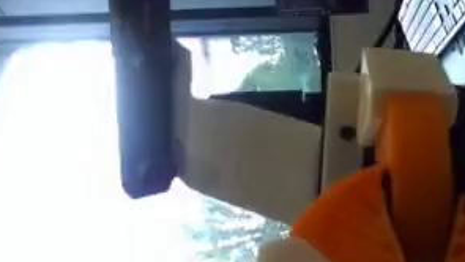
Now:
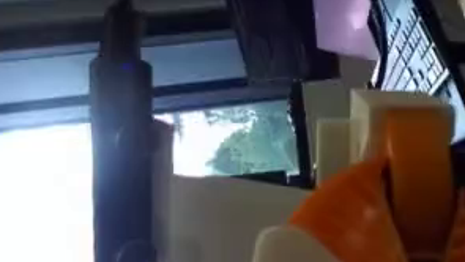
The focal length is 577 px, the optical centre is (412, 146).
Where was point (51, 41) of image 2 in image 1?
out of view
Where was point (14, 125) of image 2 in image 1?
[48, 37]
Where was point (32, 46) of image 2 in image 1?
out of view
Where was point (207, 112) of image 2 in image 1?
[235, 41]
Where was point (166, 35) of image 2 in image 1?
out of view
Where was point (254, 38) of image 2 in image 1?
out of view
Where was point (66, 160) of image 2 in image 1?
[97, 75]
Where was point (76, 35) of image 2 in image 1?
out of view
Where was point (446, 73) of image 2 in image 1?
out of view
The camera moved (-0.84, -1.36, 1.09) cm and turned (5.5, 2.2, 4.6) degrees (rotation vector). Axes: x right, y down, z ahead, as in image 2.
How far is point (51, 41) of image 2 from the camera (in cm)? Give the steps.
Same point in image 1: out of view, so can't triangulate
Depth by eye ≈ 338.7 cm
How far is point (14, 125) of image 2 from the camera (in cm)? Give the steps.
Same point in image 1: (48, 37)
Lens distortion: small
With the camera's turn undone = (48, 37) rotated by (-5.5, -2.2, -4.6) degrees = (15, 122)
Disparity in y = 122 - 125 = -3 px, too small to triangulate
Depth by eye ≈ 320.9 cm
